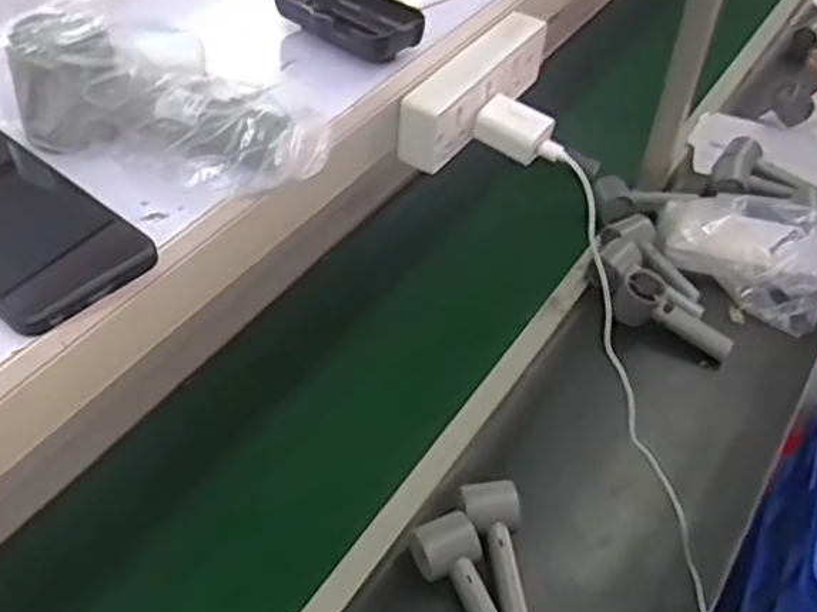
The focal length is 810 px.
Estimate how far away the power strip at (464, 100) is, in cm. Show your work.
Edge pixels: (523, 13), (523, 165)
True size ≈ 11.2 cm
Size in pixels = 165 − 13 = 152 px
Distance = focal length × true size ÷ size in pixels = 810 × 11.2 ÷ 152 = 59.7 cm
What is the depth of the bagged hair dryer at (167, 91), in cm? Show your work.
Edge pixels: (8, 72), (330, 138)
True size ≈ 18.6 cm
Size in pixels = √((330 − 8)² + (138 − 72)²) = 329 px
Distance = focal length × true size ÷ size in pixels = 810 × 18.6 ÷ 329 = 45.8 cm
